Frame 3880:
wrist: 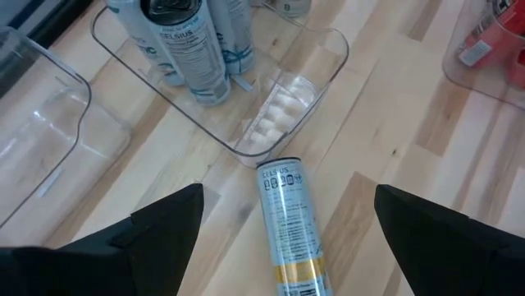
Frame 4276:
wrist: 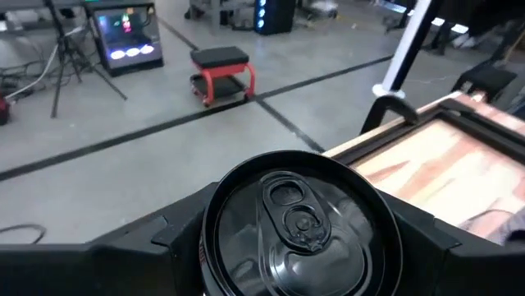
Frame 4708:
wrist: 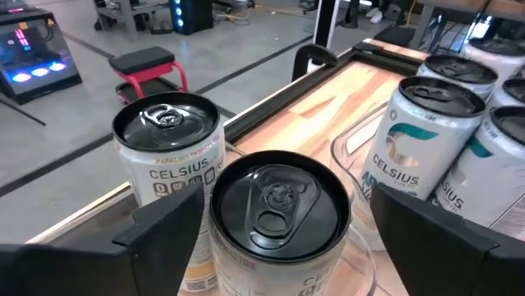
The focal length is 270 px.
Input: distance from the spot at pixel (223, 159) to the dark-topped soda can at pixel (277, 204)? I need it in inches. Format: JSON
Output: {"value_in": 2.4}
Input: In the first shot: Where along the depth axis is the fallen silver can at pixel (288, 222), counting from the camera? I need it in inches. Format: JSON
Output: {"value_in": 11.2}
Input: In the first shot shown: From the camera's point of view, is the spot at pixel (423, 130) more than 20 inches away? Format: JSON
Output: {"value": false}
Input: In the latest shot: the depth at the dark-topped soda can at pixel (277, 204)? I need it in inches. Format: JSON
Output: {"value_in": 4.1}
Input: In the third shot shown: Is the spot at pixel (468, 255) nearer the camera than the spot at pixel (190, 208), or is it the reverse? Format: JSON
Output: {"value": "spot at pixel (468, 255)"}
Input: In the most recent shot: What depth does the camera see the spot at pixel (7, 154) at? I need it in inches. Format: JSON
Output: {"value_in": 60.5}
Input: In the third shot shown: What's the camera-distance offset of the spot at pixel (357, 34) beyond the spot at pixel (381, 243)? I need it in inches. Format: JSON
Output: {"value_in": 127.6}
